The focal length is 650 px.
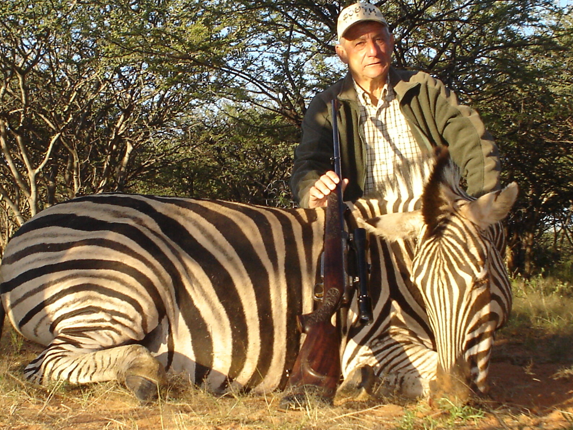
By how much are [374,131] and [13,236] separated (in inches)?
81.3

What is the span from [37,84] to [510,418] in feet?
26.6

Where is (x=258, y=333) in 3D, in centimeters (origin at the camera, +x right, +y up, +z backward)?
(-13, -57, -312)

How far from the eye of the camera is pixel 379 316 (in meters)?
3.15

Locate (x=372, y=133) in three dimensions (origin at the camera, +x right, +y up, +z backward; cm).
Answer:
(50, 47, -381)

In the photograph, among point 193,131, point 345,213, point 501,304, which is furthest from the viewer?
point 193,131

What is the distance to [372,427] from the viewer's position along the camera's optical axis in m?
2.51

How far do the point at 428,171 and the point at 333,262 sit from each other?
0.66m

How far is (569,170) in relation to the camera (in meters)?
9.34

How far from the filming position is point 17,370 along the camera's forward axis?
11.2 ft

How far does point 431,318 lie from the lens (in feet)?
9.27

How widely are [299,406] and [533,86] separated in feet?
21.2

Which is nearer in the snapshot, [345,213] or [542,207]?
[345,213]

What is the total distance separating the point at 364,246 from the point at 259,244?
57 centimetres

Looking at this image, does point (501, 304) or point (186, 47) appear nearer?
point (501, 304)

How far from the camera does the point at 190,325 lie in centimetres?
309

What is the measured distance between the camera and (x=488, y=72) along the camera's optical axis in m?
7.89

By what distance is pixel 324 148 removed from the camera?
12.9 feet

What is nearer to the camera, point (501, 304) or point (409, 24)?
point (501, 304)

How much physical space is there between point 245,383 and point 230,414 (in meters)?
0.46

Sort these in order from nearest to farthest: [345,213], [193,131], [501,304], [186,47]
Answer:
[501,304] < [345,213] < [186,47] < [193,131]

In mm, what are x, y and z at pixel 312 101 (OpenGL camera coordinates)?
(161, 693, -3993)

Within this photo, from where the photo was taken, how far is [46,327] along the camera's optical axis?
3158 mm
